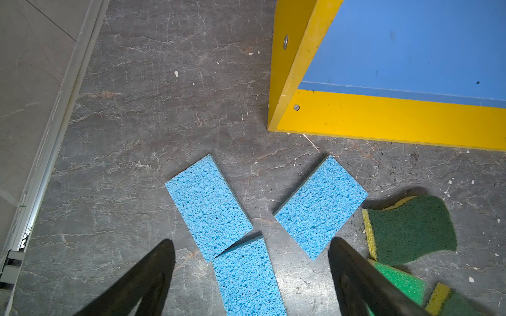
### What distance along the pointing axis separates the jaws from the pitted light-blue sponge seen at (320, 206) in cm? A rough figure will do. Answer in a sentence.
Along where the gripper points, the separation between its tips and the pitted light-blue sponge seen at (320, 206) is 13 centimetres.

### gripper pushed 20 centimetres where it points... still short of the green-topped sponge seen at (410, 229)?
No

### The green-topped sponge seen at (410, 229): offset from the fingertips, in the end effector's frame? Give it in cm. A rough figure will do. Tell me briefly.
Shift 22 centimetres right, 11 centimetres down and 11 centimetres forward.

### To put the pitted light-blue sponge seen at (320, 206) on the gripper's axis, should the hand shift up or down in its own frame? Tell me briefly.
Move down.

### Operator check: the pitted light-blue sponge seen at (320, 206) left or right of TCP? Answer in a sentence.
The side of the gripper that the pitted light-blue sponge seen at (320, 206) is on is the right.

